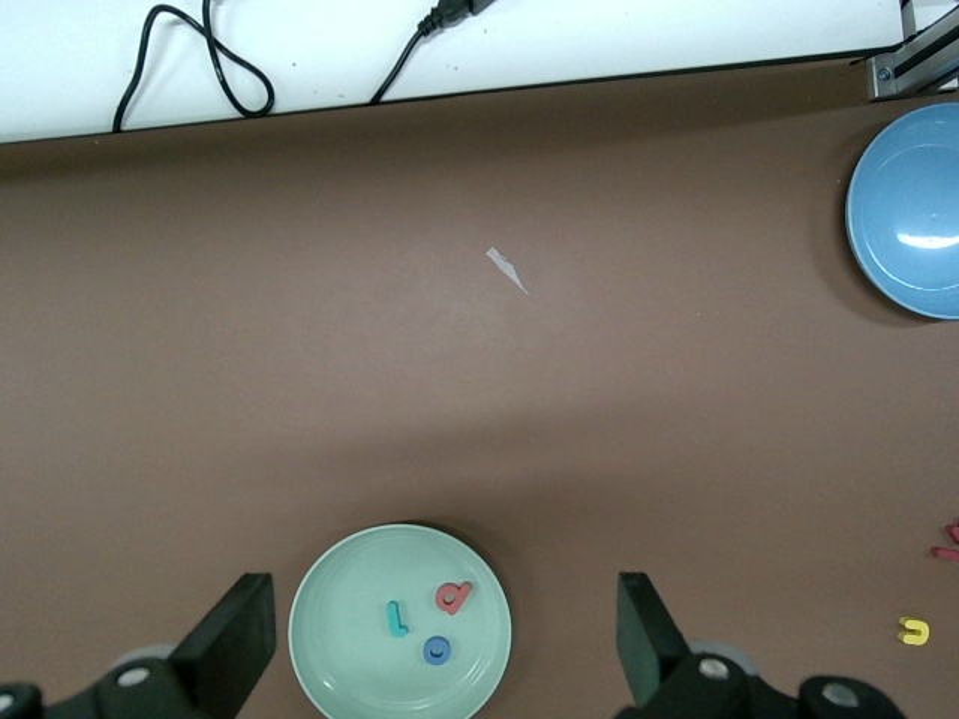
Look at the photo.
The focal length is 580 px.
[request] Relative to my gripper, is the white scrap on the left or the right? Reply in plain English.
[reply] Right for the white scrap.
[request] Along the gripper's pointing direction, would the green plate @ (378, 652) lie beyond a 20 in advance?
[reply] no
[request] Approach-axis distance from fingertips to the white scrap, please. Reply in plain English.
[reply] Close to 15.3 in.
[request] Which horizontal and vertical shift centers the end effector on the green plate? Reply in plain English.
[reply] Roughly 3.5 in left and 9.2 in down.
